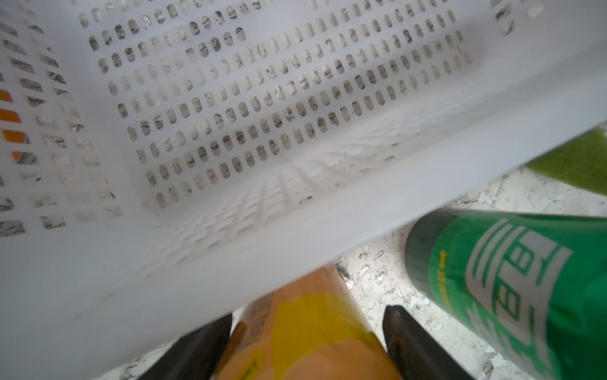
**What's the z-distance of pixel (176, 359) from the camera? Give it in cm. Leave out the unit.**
6.4

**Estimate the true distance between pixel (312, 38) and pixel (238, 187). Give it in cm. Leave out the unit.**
11.6

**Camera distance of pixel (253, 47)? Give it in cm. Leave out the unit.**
15.4

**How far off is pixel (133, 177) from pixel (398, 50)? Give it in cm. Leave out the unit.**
21.0

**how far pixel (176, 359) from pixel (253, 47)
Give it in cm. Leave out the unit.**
17.2

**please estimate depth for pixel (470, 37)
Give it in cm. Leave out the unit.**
16.3

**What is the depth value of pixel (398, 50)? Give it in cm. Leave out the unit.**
16.1

